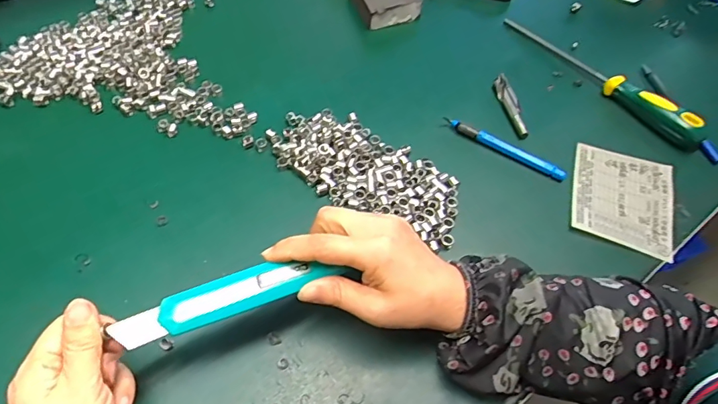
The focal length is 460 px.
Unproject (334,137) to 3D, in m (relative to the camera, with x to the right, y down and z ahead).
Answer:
(-0.023, -0.061, 0.436)

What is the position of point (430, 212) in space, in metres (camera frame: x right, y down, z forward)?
(0.063, 0.009, 0.406)

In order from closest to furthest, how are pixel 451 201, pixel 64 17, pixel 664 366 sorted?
pixel 664 366
pixel 451 201
pixel 64 17

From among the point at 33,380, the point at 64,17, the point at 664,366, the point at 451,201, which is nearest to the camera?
the point at 33,380

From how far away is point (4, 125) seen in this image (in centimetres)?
42.6

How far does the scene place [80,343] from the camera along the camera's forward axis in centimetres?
25.1

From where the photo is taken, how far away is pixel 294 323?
13.76 inches

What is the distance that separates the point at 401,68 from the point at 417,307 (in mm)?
335

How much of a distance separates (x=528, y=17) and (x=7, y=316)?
2.348 ft

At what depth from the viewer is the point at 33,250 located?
369mm

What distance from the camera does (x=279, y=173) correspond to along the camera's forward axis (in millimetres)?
429

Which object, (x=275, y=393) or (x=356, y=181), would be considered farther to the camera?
(x=356, y=181)

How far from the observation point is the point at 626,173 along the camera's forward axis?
1.525 ft

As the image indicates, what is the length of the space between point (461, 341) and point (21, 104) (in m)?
0.461

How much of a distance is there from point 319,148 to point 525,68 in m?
0.273

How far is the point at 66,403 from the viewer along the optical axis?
23.6cm

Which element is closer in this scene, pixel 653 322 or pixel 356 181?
pixel 653 322

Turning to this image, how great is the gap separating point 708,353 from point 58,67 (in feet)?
1.974

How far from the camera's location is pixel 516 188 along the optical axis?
45.1cm

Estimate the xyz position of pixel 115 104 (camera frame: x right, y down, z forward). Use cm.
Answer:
(-24.1, -9.7, 44.9)

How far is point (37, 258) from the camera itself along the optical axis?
36.7 cm

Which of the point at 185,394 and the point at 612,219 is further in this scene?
the point at 612,219
